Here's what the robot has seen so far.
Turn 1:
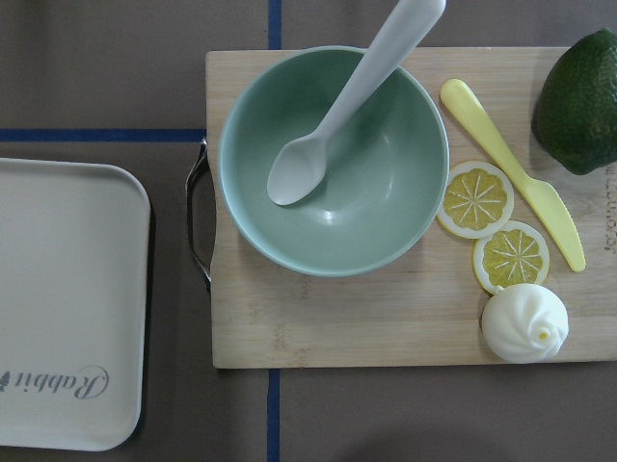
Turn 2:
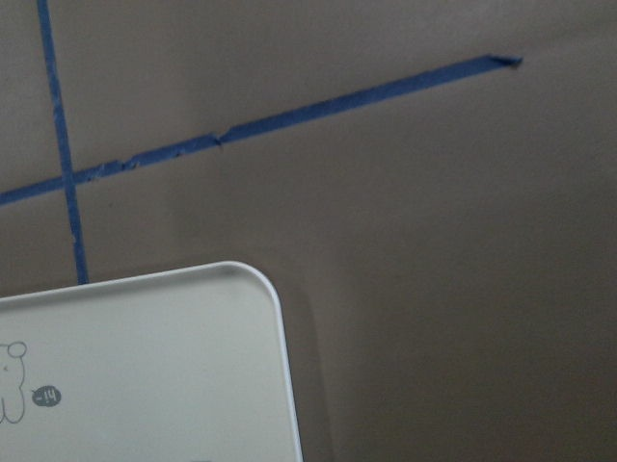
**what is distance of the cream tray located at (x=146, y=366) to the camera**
around 0.318 m

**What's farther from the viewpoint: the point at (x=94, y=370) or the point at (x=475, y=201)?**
the point at (x=94, y=370)

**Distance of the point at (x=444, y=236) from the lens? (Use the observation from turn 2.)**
around 0.267 m

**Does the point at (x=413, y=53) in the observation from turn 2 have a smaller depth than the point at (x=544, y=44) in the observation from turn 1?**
yes

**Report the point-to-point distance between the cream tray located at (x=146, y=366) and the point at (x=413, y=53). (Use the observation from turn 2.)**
around 0.278 m

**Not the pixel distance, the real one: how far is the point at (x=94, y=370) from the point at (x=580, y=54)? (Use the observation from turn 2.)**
around 0.380 m

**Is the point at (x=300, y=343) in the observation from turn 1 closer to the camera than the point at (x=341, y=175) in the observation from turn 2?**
no

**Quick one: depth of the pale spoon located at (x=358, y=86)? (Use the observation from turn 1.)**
around 0.259 m

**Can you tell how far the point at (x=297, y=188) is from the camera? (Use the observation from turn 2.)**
around 0.293 m

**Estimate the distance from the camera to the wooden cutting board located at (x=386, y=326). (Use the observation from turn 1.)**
around 0.338 m

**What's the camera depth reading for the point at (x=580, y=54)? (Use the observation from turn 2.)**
around 0.248 m

